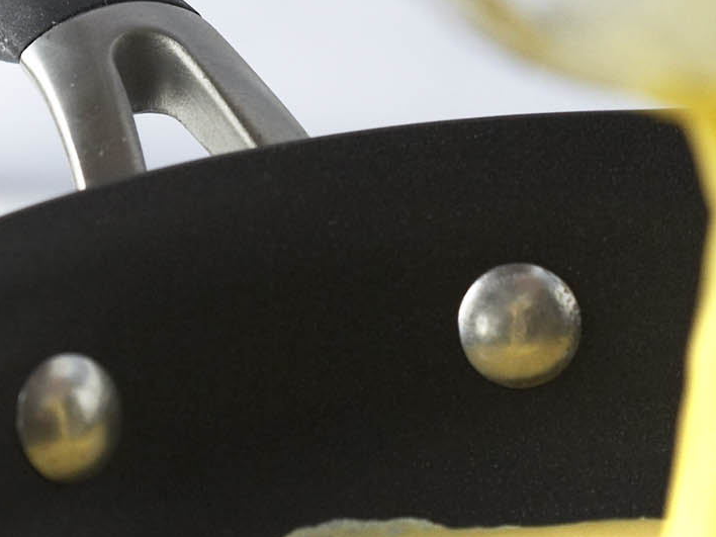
Query: Check whether the metal rivet at pixel [519, 325] measures more than 3.1 cm from side to side. Reply YES or NO.
Result: NO
Query: If I'm looking through this camera, how far away is the metal rivet at pixel [519, 325]? A rough figure will do.
Result: ~44 cm
